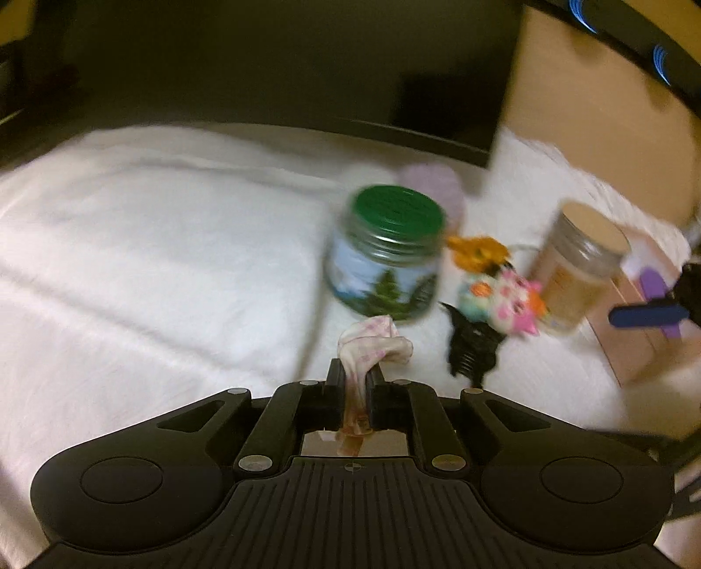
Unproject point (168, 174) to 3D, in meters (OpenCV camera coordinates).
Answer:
(-0.183, -0.114, 0.271)

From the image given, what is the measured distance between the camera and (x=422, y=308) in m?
0.232

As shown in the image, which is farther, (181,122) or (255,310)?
(181,122)

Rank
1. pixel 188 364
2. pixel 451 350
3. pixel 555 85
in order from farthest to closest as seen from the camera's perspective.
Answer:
pixel 555 85 > pixel 451 350 > pixel 188 364

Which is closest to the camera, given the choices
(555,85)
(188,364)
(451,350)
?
(188,364)

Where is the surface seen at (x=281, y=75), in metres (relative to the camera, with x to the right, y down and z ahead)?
(-0.073, -0.216, 0.270)

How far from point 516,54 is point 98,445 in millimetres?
372

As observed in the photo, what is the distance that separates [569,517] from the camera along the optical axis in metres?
0.037

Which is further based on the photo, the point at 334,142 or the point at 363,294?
the point at 334,142

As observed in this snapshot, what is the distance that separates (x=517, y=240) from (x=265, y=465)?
0.373 metres

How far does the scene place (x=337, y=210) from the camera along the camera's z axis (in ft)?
0.895

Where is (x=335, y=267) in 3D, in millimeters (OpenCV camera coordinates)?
(-13, -16, 229)

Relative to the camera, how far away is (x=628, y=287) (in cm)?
22.7

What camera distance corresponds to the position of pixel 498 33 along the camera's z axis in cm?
20.8

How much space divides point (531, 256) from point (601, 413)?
19.7 centimetres

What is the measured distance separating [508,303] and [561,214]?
0.285 feet

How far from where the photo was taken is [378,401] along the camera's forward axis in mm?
103

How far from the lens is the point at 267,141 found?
35.9cm

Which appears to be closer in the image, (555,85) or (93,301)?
(93,301)

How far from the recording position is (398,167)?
1.161 ft

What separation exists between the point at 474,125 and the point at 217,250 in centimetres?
25.7

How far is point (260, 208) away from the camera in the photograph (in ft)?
0.837

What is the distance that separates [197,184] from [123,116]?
21.4 centimetres
